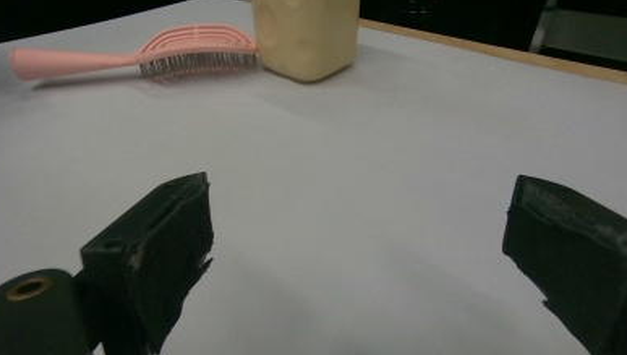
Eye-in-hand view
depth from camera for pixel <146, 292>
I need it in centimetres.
6.5 centimetres
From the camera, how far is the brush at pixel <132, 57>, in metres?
0.347 metres
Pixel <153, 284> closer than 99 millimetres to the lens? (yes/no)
yes
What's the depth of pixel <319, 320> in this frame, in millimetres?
157 millimetres
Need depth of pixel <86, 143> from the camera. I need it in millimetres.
272 millimetres
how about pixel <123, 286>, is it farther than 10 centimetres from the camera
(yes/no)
no
